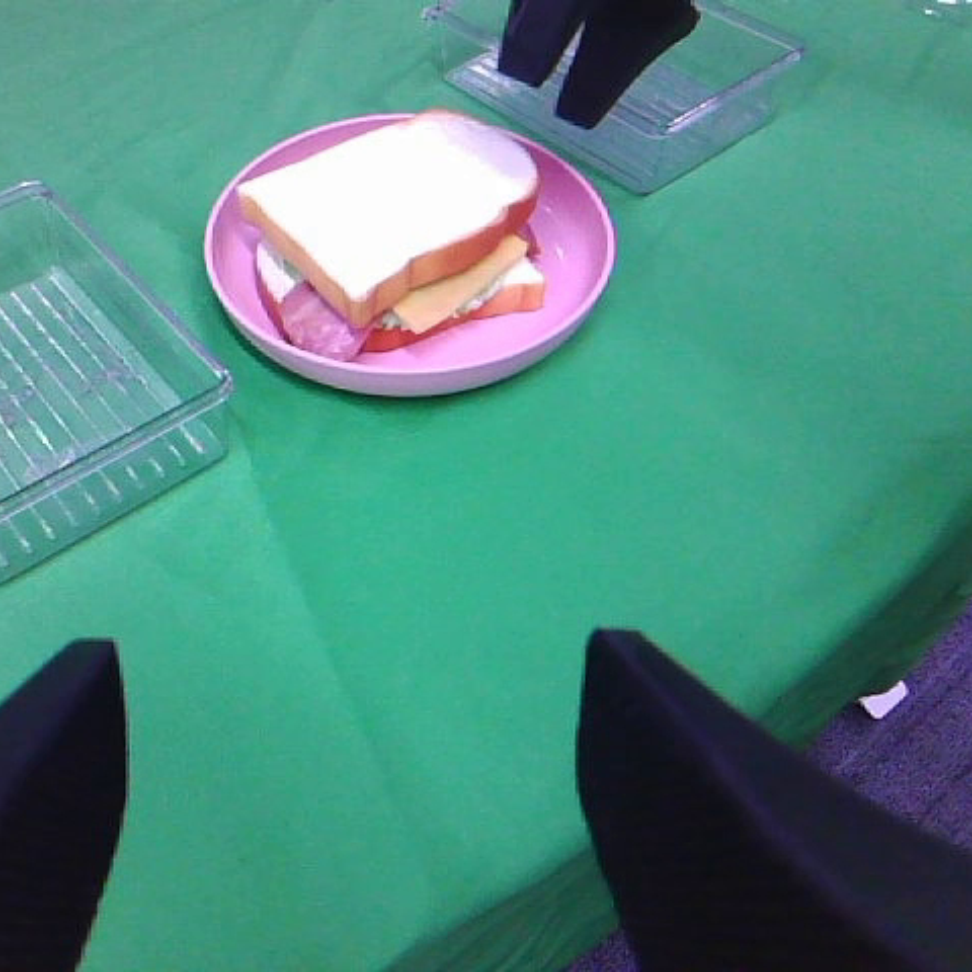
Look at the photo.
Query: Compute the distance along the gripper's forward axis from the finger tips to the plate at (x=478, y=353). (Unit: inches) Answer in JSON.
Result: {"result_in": 14.7}
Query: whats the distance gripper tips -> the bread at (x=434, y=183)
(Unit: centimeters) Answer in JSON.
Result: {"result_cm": 41.5}
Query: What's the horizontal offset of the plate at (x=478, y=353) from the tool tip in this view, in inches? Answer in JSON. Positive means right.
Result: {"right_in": 2.8}
